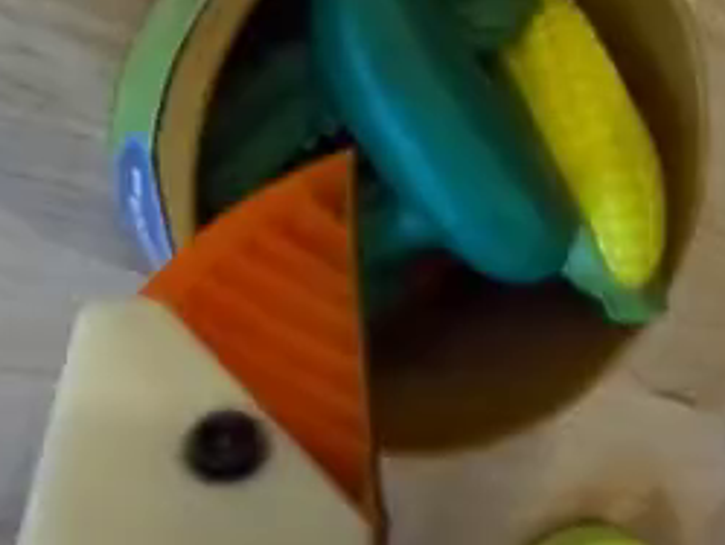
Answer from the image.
**Question:** How far do you reckon the spot at [80, 77] is from the bucket at [676, 56]?
**Answer:** roughly 0.160 meters

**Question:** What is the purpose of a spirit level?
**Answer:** A spirit level is used to check whether a surface is perfectly horizontal or vertical.

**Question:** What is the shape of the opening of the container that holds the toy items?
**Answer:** The opening of the container is round.

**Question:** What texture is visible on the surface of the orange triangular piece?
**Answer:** The orange piece has a series of parallel ridges across its surface.

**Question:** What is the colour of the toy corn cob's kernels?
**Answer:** Bright yellow.

